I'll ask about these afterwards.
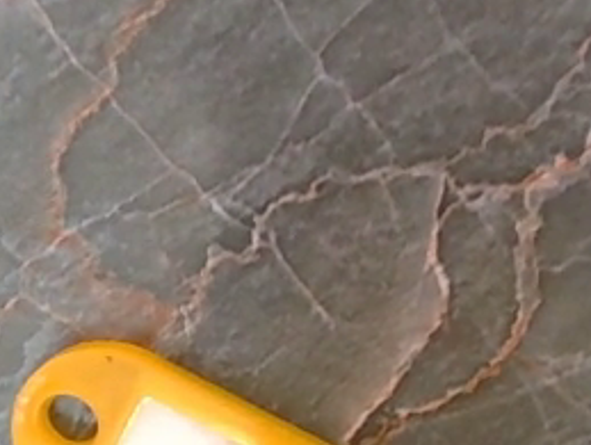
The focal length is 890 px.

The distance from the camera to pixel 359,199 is 3.4 inches.
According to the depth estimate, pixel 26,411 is 3.9 inches from the camera.
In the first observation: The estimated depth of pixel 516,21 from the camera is 3.1 inches.
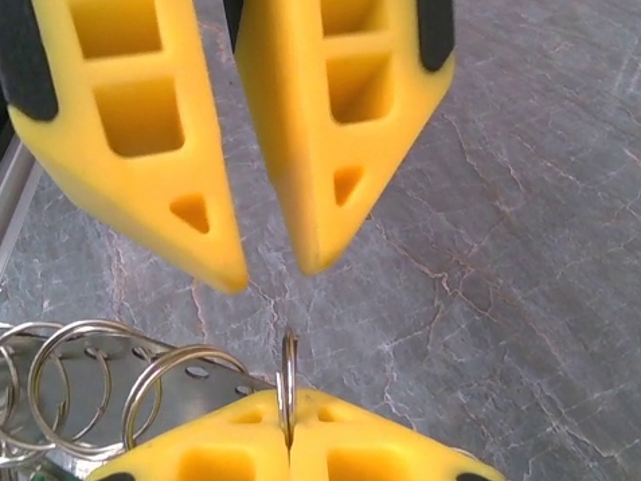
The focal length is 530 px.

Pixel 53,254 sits 11.6 inches from the camera.
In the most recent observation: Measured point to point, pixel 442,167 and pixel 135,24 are 11.4 inches apart.
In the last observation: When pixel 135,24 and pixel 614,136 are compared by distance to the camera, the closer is pixel 135,24.
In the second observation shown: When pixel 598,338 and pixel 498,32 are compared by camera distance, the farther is pixel 498,32.
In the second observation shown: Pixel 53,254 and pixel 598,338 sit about 11.5 inches from each other.
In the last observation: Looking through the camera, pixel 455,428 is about 9.0 inches away.
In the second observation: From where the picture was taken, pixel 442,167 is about 13.4 inches away.
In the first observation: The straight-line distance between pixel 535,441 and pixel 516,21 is 1.7 inches.
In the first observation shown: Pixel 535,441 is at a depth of 3.6 inches.
